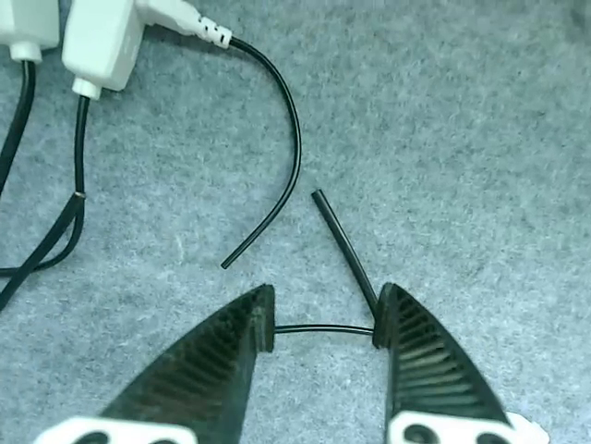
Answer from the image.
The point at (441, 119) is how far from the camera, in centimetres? 19.9 cm from the camera.
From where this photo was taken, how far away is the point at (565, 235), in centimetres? 20.9 cm from the camera.
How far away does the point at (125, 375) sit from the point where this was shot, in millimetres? It's 213 mm away.
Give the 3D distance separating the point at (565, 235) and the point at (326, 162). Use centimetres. It's about 12.5 cm.
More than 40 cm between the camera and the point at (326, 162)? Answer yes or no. no
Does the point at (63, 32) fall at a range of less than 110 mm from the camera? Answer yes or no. no
